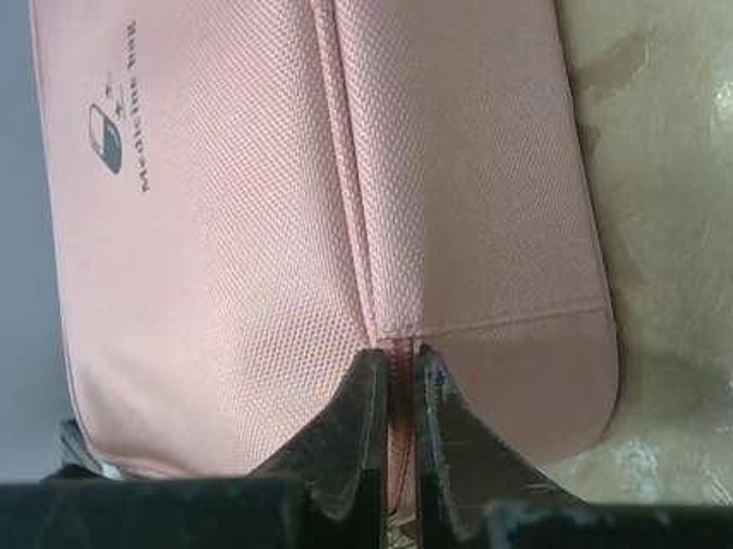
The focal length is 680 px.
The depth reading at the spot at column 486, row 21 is 167 mm.
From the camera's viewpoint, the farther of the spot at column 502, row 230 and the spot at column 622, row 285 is the spot at column 622, row 285.
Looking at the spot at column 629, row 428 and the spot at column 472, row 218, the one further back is the spot at column 629, row 428.
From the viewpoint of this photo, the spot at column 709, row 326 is 174 mm away.
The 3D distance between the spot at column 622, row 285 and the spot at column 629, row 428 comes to 43 mm.
